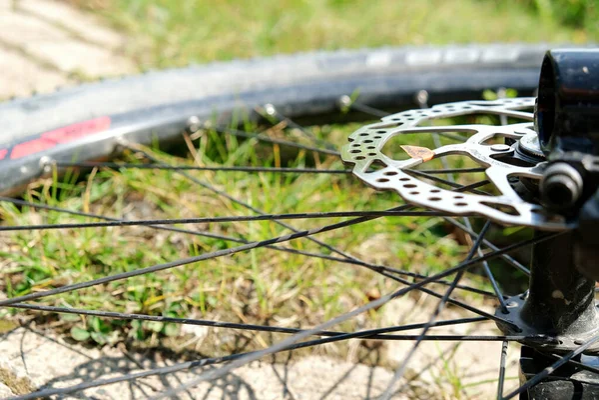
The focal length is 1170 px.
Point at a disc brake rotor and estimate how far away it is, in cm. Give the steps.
Location: (469, 148)
Opposite edges: (343, 146), (541, 174)
Apparent size = √((541 − 343)² + (174 − 146)²) = 200 px
Actual size ≈ 8.4 cm
Distance from the camera = focal length × actual size / apparent size = 1170 × 8.4 / 200 = 49.1 cm
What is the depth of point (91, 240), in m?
0.662
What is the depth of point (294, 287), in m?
0.667
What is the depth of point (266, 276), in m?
0.664
